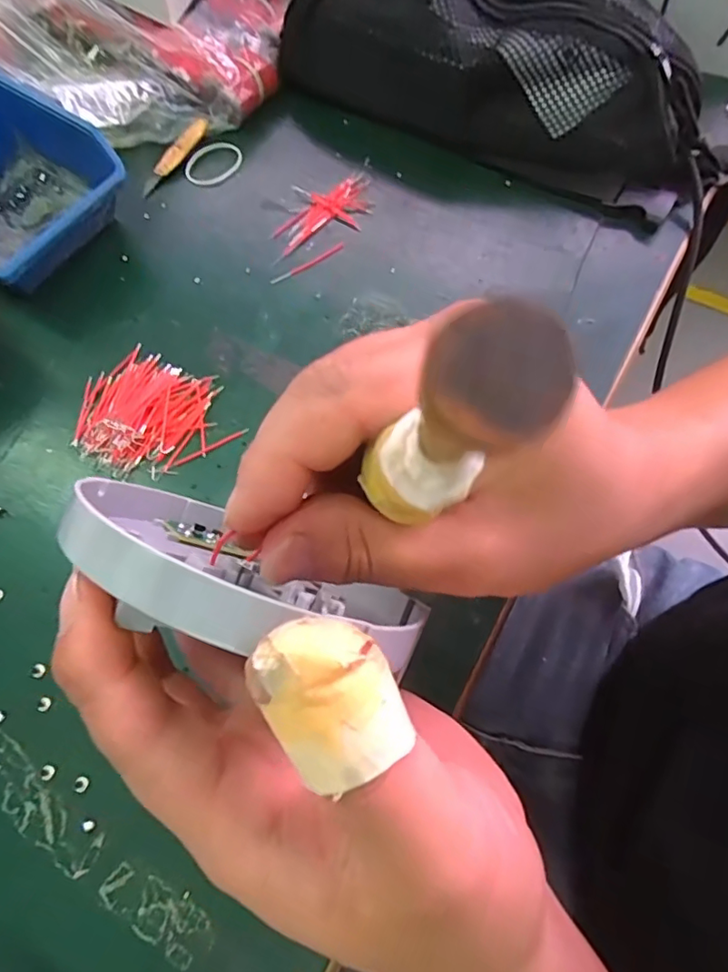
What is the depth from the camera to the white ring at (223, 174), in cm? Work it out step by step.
Edge pixels: (186, 164), (242, 164)
Real span parallel to the image plane ≈ 4.1 cm
Span in pixels = 242 - 186 = 56 px
Focal length ≈ 560 px
Depth = focal length * real span / span in pixels = 560 * 4.1 / 56 = 41.0 cm
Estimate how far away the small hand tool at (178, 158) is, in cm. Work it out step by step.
Edge pixels: (208, 124), (143, 190)
Real span parallel to the image plane ≈ 6.6 cm
Span in pixels = sqrt((208 - 143)^2 + (190 - 124)^2) = 93 px
Depth = focal length * real span / span in pixels = 560 * 6.6 / 93 = 39.7 cm
